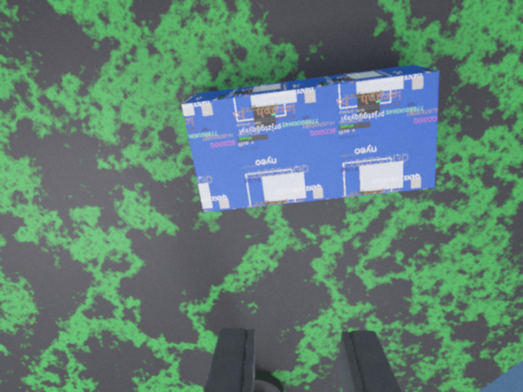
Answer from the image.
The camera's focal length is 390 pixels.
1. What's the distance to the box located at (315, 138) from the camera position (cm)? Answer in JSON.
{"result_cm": 39.0}
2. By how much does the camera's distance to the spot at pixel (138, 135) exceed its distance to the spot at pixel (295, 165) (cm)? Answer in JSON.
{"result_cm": 6.8}
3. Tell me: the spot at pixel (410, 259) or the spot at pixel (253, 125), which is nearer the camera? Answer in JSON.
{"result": "spot at pixel (253, 125)"}
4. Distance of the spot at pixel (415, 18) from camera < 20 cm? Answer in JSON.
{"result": false}
